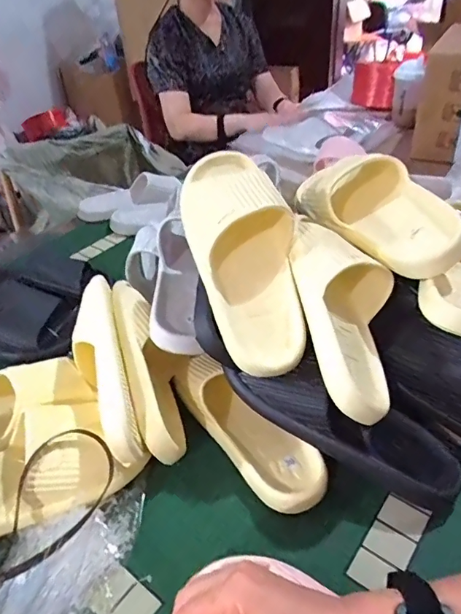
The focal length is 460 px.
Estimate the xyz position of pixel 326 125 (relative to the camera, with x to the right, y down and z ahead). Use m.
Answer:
(0.249, -0.470, 1.192)

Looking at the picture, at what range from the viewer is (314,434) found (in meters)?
0.442

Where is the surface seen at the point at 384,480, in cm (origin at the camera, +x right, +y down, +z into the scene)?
(14.4, 16.3, 43.2)

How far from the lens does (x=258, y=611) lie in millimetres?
283

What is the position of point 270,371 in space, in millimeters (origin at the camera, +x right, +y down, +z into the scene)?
(39, 62, 439)

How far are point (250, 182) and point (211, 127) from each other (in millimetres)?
994

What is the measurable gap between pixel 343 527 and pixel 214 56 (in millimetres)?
1416

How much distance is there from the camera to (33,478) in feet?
1.399

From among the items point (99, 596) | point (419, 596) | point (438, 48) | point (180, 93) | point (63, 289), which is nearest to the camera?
point (419, 596)

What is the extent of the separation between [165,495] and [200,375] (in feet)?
0.425

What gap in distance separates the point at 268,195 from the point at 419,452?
293mm

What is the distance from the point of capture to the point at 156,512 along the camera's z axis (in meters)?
0.454

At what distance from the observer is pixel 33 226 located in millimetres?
1422

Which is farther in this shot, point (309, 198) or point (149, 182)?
point (149, 182)

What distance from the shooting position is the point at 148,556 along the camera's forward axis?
420 mm

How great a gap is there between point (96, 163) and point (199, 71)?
1.398ft

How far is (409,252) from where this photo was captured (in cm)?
46.2

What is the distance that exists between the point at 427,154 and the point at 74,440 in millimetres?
1029

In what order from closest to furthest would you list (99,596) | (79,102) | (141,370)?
(99,596) < (141,370) < (79,102)

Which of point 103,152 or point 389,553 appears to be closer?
point 389,553

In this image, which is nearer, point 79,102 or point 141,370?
point 141,370

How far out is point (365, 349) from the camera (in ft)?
1.506

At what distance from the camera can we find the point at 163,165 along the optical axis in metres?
1.349
